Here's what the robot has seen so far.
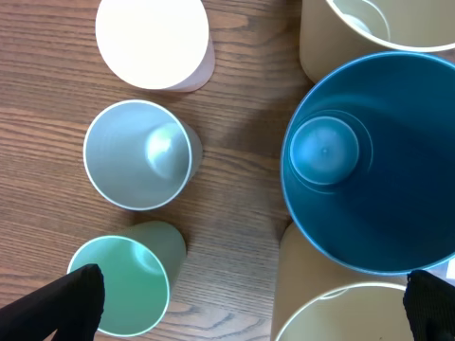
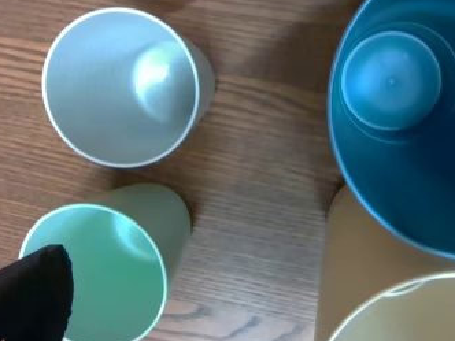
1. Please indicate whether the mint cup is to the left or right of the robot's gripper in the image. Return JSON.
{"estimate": "left"}
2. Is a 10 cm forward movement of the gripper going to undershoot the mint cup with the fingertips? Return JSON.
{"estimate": true}
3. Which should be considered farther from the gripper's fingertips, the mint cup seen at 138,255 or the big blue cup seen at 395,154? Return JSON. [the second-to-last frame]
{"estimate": "mint cup"}
